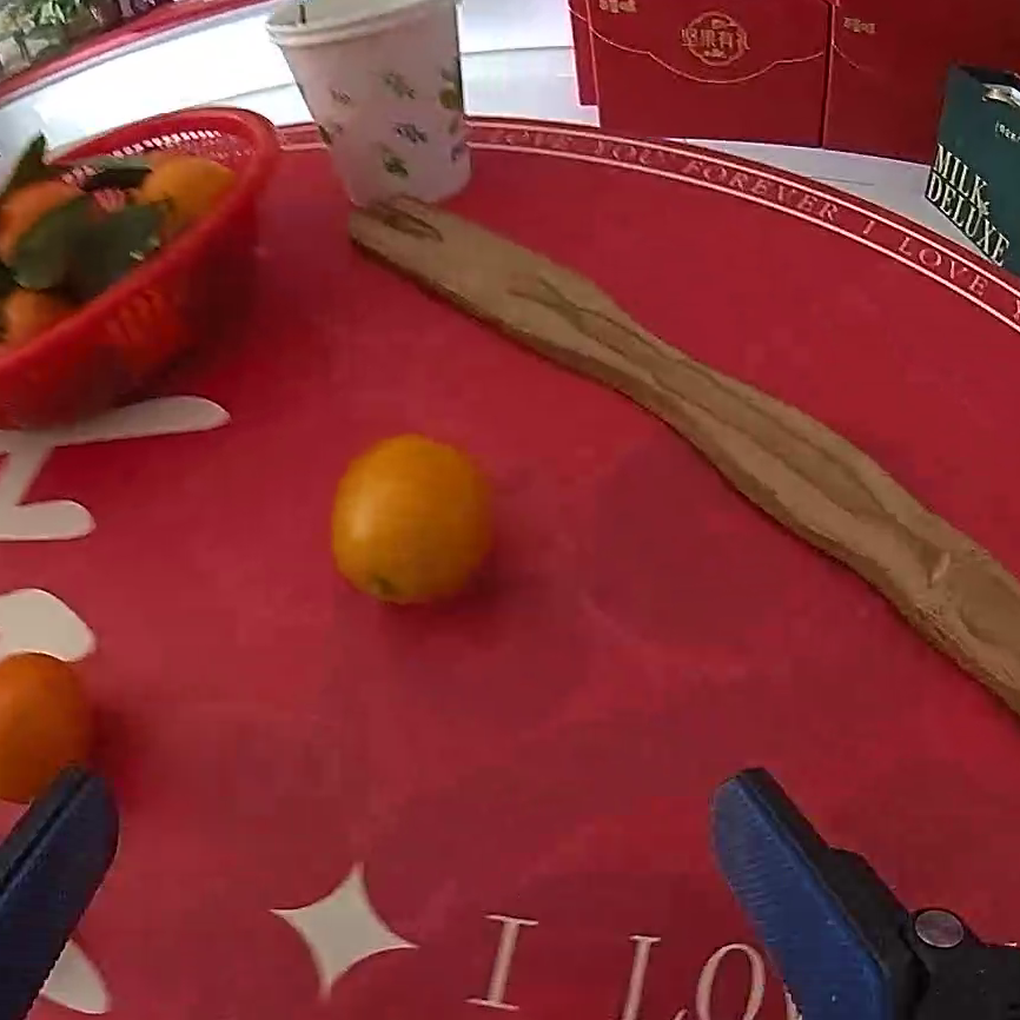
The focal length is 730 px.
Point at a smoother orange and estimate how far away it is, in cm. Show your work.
Pixel: (409, 501)
Endpoints: (412, 435), (412, 602)
Span in the image = 602 - 435 = 167 px
True span ~ 3.4 cm
Depth = focal length * true span / span in the image = 730 * 3.4 / 167 = 14.9 cm
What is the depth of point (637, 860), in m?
0.124
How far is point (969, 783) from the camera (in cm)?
11.3
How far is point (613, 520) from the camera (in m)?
0.164
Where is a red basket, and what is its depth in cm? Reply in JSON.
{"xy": [193, 283], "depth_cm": 19.7}
